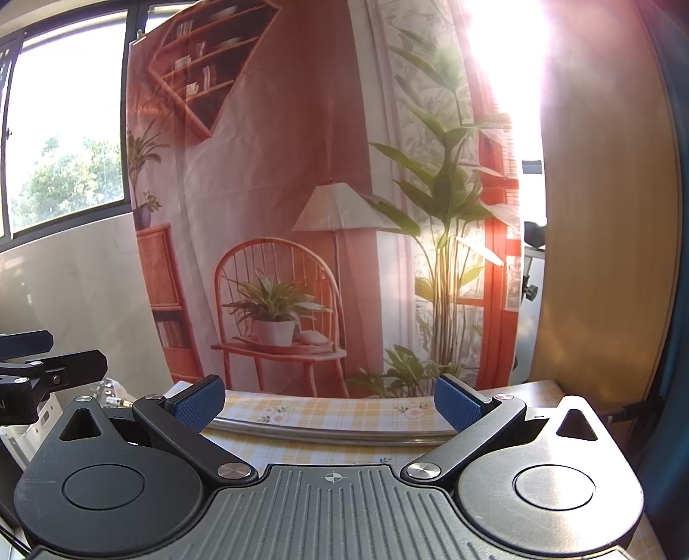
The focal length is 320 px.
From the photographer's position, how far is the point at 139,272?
124.4 cm

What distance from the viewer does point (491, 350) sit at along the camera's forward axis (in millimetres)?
807

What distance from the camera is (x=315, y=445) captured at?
1.731ft

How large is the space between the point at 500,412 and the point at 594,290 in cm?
62.3

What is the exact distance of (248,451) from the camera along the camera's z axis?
0.524 m

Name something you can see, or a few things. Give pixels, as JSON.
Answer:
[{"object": "window", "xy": [64, 138]}]

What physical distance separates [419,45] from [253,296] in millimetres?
865

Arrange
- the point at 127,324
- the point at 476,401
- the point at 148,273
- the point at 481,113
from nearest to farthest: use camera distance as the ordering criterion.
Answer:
the point at 476,401 < the point at 481,113 < the point at 148,273 < the point at 127,324

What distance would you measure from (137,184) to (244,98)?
505 millimetres

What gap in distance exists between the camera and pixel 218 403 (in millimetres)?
122

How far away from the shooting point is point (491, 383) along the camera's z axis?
830mm

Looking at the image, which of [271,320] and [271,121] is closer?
[271,121]

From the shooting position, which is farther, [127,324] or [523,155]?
[127,324]

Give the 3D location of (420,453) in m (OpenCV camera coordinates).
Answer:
(0.149, 0.249, 0.478)

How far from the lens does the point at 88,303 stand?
3.779 feet

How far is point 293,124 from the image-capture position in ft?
2.497

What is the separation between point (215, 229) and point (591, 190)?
3.191ft

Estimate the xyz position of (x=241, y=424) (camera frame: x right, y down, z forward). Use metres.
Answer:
(-0.166, 0.229, 0.562)
